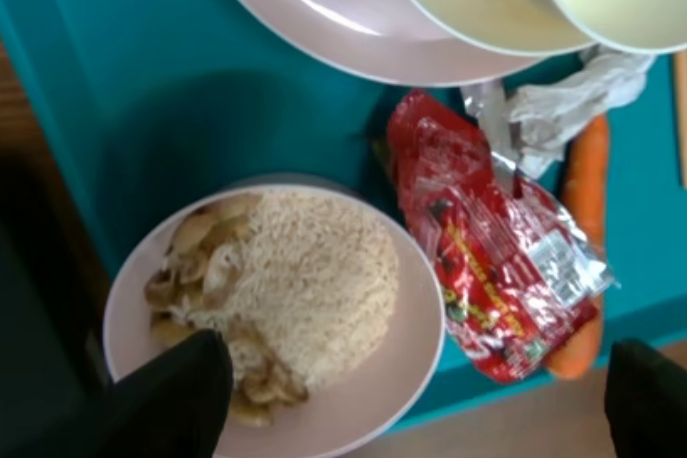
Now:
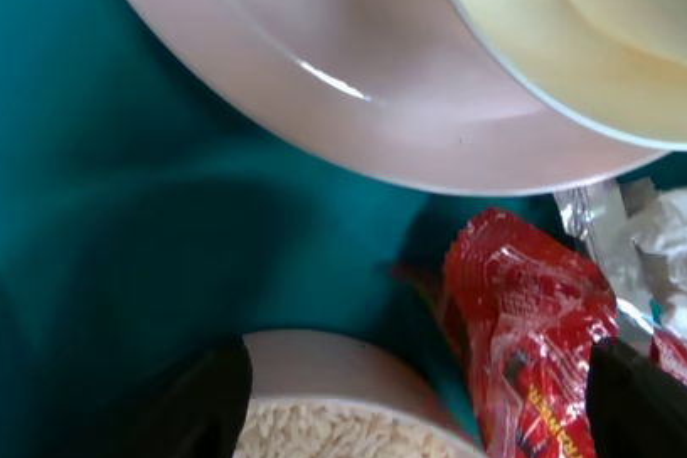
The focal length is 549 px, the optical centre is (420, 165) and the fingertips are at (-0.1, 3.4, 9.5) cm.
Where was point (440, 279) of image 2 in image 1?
[386, 141]
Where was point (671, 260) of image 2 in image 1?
[523, 126]
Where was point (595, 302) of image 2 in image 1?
[487, 162]
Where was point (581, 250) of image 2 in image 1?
[478, 125]
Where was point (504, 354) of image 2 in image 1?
[429, 195]
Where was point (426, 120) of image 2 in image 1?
[380, 37]
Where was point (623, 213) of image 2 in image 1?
[503, 101]
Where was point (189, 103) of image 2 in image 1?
[232, 19]
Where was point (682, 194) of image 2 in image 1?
[532, 87]
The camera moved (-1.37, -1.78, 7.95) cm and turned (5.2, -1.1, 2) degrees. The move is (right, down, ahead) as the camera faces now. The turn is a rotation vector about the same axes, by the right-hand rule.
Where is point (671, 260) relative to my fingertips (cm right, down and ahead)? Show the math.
Same point in image 1: (523, 126)
Lens distortion: small
With the camera's turn undone = (523, 126) rotated by (-5.2, 1.1, -2) degrees = (533, 172)
Disparity in x = 533 - 671 = -138 px
Pixels from centre = 533 - 420 = 113 px
Depth = (focal length · move right - pixels from centre · move ahead) / disparity = (549 · (-1.37) - 113 · 7.95) / (-138) = (-752.13 - 898.35) / (-138) = -1650.48 / (-138) = 12.0 cm
Right of the camera = (x - centre x) · depth / focal length = (671 - 420) · 12.0 / 549 = 5.5 cm
Down from the camera = (y - centre y) · depth / focal length = (260 - 165) · 12.0 / 549 = 2.1 cm
From the fingertips = (right, down, depth) - fingertips = (5.5, 2.1, 12.0) - (-0.1, 3.4, 9.5) = (5.6, -1.3, 2.5) cm
Is that point where the fingertips would close? no
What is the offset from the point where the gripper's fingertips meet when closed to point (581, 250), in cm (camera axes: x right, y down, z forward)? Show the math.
Same point in image 1: (478, 125)
Lens distortion: small
With the camera's turn undone = (478, 125) rotated by (-5.2, 1.1, -2) degrees = (488, 173)
Disparity in x = 488 - 581 = -93 px
Pixels from centre = 488 - 420 = 68 px
Depth = (focal length · move right - pixels from centre · move ahead) / disparity = (549 · (-1.37) - 68 · 7.95) / (-93) = (-752.13 - 540.6) / (-93) = -1292.73 / (-93) = 13.9 cm
Right of the camera = (x - centre x) · depth / focal length = (581 - 420) · 13.9 / 549 = 4.1 cm
Down from the camera = (y - centre y) · depth / focal length = (250 - 165) · 13.9 / 549 = 2.2 cm
From the fingertips = (right, down, depth) - fingertips = (4.1, 2.2, 13.9) - (-0.1, 3.4, 9.5) = (4.2, -1.2, 4.4) cm
Is that point where the fingertips would close? no
